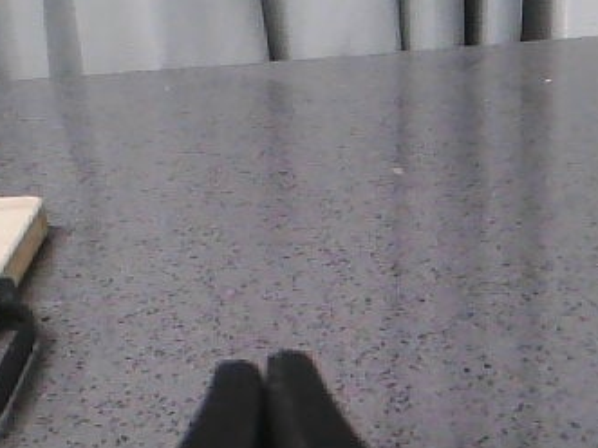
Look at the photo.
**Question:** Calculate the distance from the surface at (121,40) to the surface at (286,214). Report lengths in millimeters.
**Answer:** around 375 millimeters

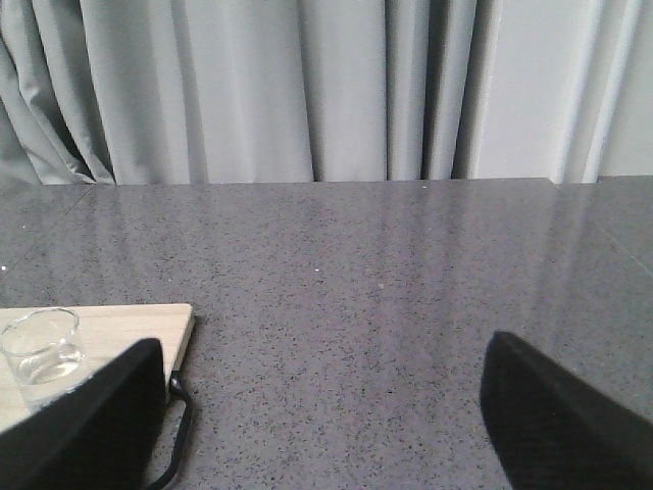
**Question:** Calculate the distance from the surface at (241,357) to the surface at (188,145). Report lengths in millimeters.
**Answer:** around 424 millimeters

